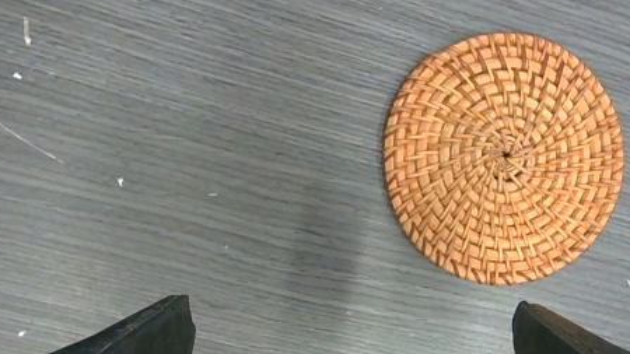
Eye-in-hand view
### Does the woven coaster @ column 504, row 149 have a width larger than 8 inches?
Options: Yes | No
No

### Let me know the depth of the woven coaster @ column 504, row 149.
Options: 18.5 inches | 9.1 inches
9.1 inches

